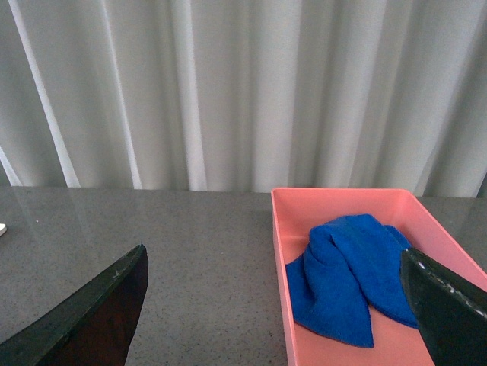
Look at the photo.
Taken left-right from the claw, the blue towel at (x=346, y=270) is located fourteen centimetres to the right.
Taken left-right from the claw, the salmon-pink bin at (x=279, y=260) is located four centimetres to the right.
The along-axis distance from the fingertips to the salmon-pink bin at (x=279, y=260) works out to twenty-three centimetres.
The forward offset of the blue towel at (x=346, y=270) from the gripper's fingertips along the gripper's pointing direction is twenty-three centimetres.
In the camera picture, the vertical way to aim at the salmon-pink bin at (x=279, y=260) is down.
